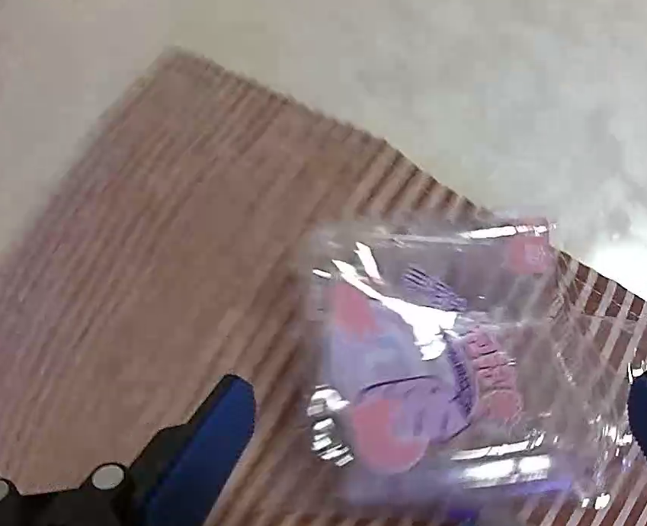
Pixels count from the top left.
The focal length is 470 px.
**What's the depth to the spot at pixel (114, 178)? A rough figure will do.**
Looks like 23 centimeters.

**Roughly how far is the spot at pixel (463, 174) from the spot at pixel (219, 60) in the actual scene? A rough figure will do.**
16 centimeters or so.

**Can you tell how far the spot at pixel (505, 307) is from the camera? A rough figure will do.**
15 centimeters, roughly.

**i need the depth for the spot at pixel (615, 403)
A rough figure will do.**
About 15 centimeters from the camera.

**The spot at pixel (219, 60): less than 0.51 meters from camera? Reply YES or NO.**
YES

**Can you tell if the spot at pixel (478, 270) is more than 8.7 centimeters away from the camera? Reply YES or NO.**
YES

